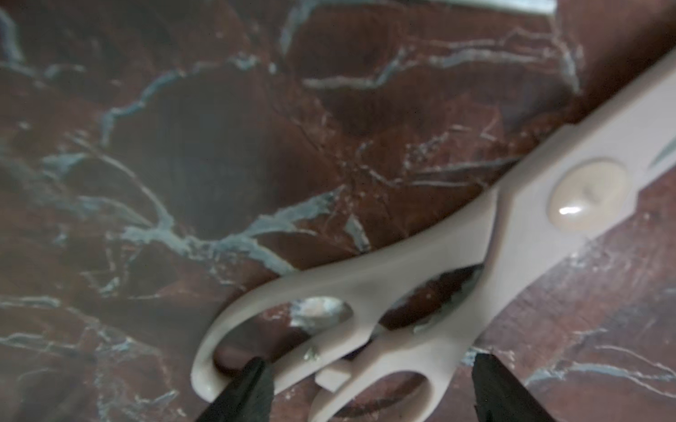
The large cream-handled steel scissors seen at <589, 195> is how far from the camera?
A. 6 cm B. 3 cm C. 12 cm D. 1 cm
A
What is the distance between the large cream-handled steel scissors seen at <589, 195> and the spot at pixel <53, 416>, measured point to point?
A. 13 cm B. 20 cm
B
Report the depth difference of the spot at pixel <53, 416> with respect to the spot at pixel <515, 419>.
A. 4 cm B. 13 cm C. 7 cm
C
what depth is the spot at pixel <72, 334> at
A. 5 cm B. 11 cm
B
At what distance from the camera does the spot at pixel <258, 105> appear?
A. 7 cm B. 3 cm
A
How far is the spot at pixel <362, 263> from me, looking through this camera?
A. 8 cm B. 4 cm
A
